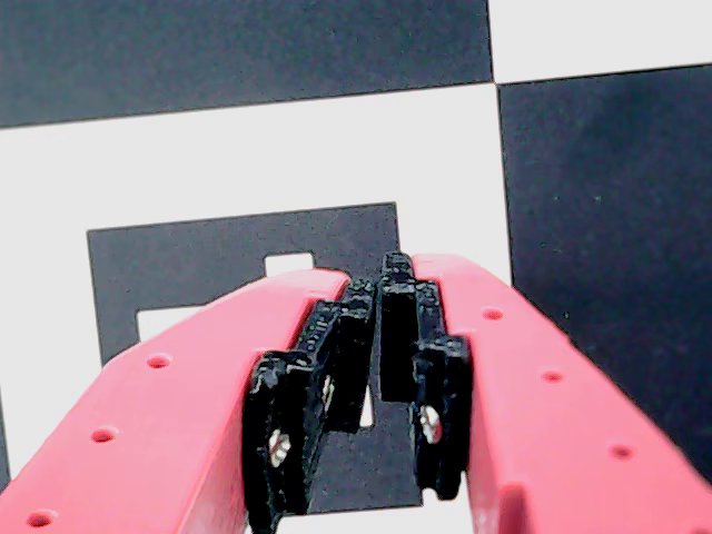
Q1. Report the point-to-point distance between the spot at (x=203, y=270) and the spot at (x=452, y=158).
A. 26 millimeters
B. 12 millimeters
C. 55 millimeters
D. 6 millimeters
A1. C.

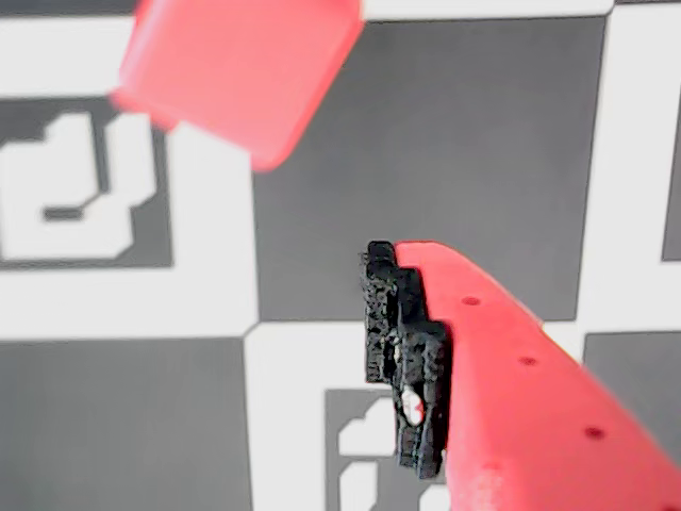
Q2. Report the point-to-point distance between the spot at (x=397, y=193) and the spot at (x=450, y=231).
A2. 12 millimeters

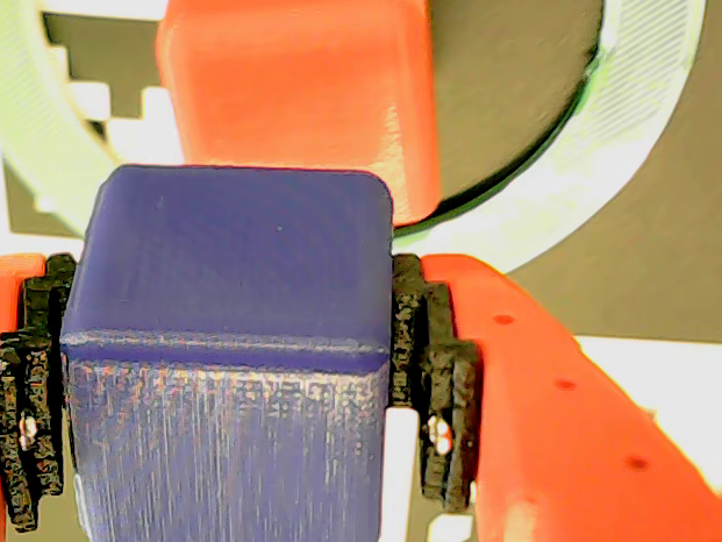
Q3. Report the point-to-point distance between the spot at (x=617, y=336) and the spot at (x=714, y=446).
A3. 24 millimeters

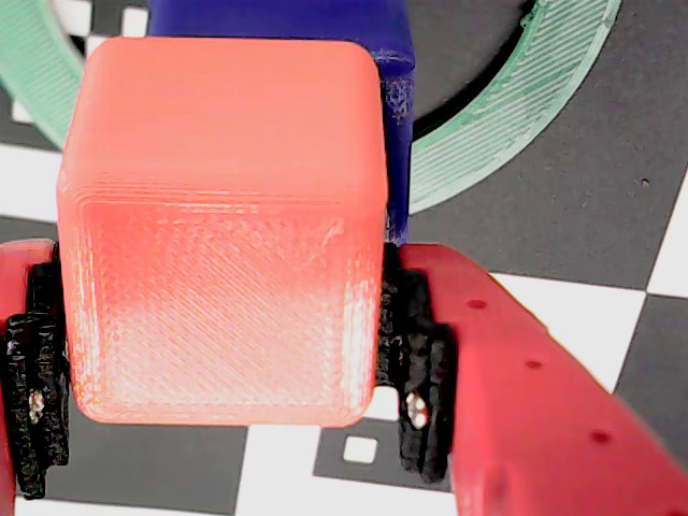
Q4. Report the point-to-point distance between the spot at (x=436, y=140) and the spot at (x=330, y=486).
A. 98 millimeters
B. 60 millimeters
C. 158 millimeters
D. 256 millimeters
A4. B.

